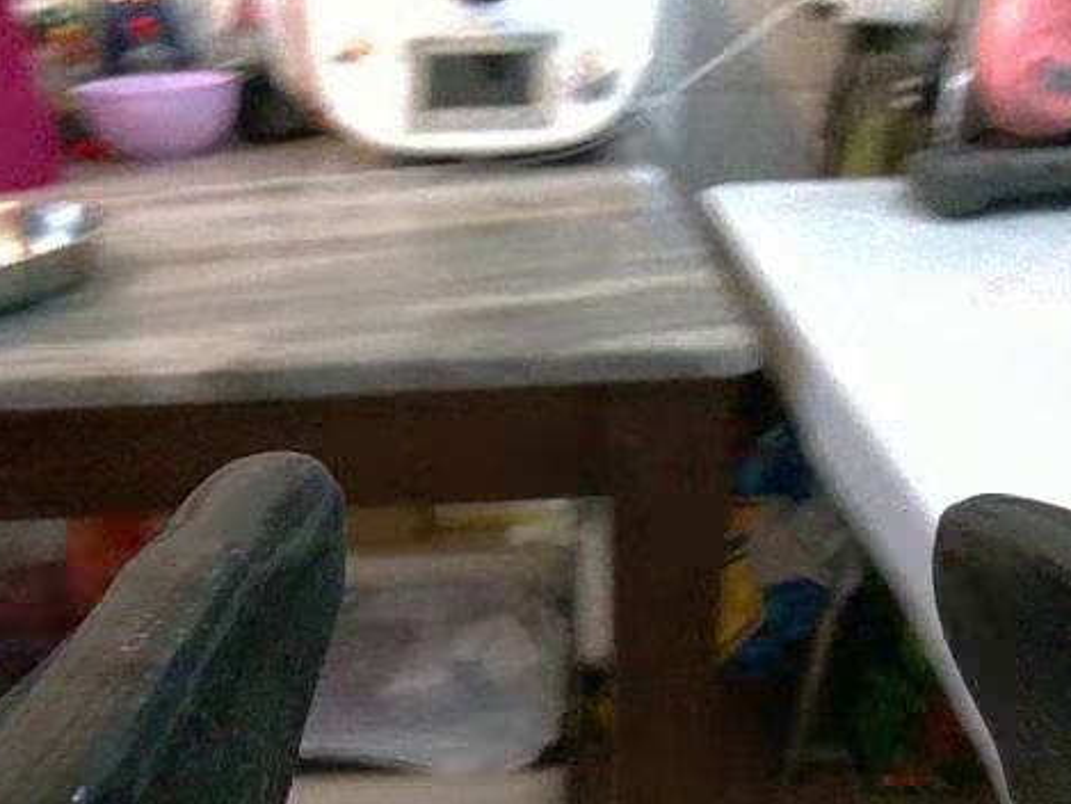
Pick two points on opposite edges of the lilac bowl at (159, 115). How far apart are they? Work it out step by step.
True size ≈ 12.7 cm
Edge pixels: (89, 121), (235, 110)
Size in pixels = √((235 - 89)² + (121 - 110)²) = 146 px
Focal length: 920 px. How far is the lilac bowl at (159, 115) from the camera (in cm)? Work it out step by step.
Distance = focal length · true size / size in pixels = 920 · 12.7 / 146 = 80.0 cm
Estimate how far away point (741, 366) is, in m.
0.413
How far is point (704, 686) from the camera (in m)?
0.534
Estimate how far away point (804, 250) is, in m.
0.541
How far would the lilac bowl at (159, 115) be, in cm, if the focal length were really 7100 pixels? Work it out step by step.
Distance = focal length · true size / size in pixels = 7100 · 12.7 / 146 = 617.6 cm
